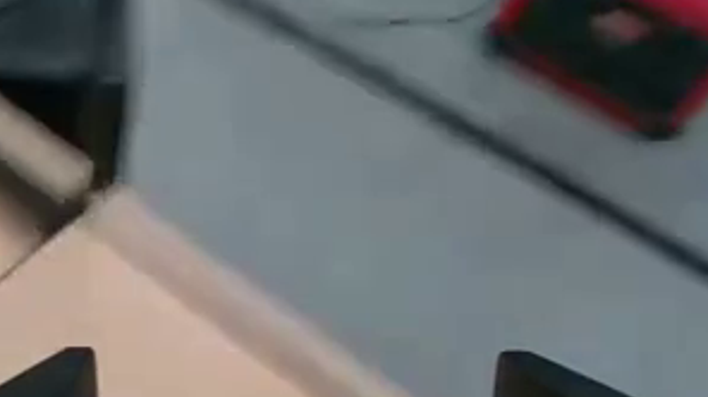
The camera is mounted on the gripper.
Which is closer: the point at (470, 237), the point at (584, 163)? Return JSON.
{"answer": "point at (470, 237)"}

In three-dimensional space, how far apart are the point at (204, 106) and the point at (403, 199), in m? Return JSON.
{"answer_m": 0.47}

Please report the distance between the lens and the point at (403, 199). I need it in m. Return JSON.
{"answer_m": 1.67}

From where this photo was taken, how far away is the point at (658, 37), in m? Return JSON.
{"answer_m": 1.87}

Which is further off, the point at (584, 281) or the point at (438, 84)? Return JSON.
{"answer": "point at (438, 84)"}

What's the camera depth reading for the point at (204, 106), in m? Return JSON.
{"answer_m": 1.67}

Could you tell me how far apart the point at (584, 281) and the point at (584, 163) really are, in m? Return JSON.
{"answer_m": 0.35}

